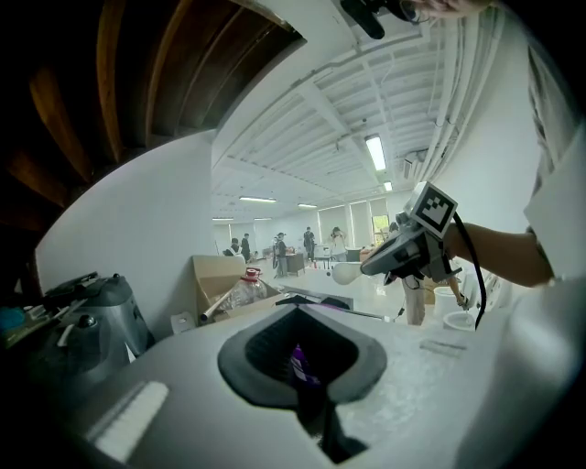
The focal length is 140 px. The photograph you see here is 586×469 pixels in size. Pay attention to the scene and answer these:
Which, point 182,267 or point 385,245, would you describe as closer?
point 385,245

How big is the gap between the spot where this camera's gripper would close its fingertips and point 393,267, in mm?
183

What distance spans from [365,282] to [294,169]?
286.6cm

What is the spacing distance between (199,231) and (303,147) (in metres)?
1.944

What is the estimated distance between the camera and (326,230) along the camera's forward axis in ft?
13.790

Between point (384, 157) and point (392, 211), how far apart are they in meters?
2.369

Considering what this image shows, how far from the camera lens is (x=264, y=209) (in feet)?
14.615

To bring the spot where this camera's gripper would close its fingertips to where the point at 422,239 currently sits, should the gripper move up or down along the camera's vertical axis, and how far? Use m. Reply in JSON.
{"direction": "up", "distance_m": 0.048}

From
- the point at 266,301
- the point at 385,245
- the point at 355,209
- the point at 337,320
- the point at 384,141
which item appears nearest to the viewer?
the point at 337,320

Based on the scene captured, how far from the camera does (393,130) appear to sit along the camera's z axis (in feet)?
4.900

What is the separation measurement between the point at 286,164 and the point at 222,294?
2.461 m

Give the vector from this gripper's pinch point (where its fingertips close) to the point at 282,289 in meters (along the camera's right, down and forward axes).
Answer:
(-0.157, 0.588, 1.465)

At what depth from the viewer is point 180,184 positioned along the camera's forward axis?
3.353ft

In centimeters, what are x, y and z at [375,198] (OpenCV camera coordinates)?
(242.9, -113.6, 374.1)

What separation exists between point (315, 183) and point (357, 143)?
2014mm

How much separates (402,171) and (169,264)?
15.224 feet

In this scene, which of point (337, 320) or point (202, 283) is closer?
point (337, 320)

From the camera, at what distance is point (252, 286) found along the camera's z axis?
0.849 metres

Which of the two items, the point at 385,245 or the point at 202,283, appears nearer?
the point at 385,245

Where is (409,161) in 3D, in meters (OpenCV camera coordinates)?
(2.234, -1.452, 2.042)

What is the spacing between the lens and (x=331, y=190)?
3.910 meters

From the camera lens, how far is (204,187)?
4.036ft

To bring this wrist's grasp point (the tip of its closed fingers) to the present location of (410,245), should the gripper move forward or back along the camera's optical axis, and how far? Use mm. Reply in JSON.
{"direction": "forward", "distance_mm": 71}

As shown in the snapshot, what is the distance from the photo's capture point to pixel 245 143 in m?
1.738

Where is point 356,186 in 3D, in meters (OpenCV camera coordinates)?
(1.825, -1.473, 3.773)

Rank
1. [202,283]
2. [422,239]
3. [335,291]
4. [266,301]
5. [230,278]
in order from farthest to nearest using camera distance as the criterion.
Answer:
1. [335,291]
2. [230,278]
3. [202,283]
4. [266,301]
5. [422,239]

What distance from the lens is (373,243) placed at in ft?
12.248
